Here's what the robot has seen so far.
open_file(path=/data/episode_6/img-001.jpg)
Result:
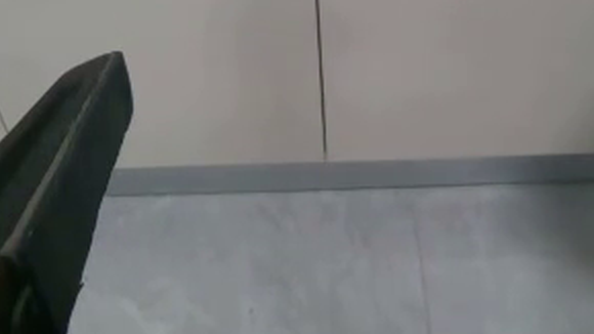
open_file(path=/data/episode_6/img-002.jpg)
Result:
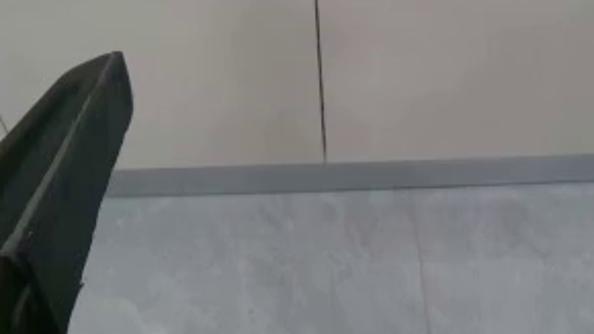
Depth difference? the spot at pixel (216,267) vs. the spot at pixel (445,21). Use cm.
22.6 cm
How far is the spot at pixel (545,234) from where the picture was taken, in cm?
97.1 cm
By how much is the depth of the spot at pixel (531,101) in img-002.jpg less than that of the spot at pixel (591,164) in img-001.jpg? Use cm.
17.1 cm
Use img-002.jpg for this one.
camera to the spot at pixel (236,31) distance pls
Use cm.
77.5 cm
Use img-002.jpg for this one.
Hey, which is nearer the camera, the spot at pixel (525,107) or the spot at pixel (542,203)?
the spot at pixel (525,107)
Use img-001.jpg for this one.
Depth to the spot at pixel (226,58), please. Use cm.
80.4 cm
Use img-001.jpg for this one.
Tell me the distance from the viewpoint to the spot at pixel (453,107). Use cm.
86.0 cm
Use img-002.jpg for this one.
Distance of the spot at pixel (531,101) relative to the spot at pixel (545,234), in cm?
23.0 cm
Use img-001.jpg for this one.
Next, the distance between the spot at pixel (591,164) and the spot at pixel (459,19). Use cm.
41.3 cm
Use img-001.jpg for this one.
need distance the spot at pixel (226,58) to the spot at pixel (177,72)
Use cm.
6.6 cm
